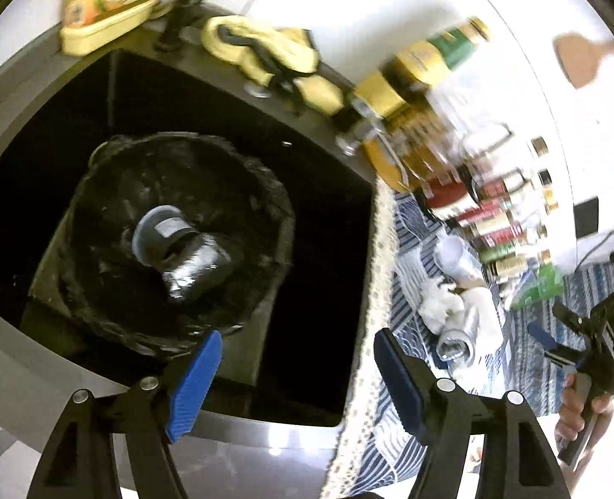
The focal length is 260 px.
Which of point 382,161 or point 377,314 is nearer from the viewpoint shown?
point 377,314

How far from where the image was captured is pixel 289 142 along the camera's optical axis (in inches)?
11.97

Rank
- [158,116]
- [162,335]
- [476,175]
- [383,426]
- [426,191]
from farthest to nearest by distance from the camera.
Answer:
[426,191] → [476,175] → [158,116] → [383,426] → [162,335]

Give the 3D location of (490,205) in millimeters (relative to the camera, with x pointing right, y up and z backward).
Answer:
(338, 86, -388)

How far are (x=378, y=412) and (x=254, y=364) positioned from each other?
198 millimetres

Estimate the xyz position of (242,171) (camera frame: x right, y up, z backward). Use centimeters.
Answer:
(-7.7, 9.5, -29.8)

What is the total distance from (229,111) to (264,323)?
30.1cm

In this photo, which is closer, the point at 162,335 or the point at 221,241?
the point at 162,335

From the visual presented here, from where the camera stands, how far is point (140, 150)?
0.785 ft

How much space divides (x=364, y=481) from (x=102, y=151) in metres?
0.45

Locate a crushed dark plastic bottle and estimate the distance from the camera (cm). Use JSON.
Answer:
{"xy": [181, 250], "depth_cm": 28.8}

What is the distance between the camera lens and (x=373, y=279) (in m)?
0.28

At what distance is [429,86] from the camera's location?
0.845ft

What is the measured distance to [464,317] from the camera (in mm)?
292

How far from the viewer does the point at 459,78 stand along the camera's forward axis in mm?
250

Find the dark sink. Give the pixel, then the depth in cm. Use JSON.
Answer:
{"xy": [324, 221], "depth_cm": 40.2}

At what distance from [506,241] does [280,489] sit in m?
0.64

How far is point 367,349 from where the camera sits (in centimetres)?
24.6

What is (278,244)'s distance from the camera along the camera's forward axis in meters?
0.28
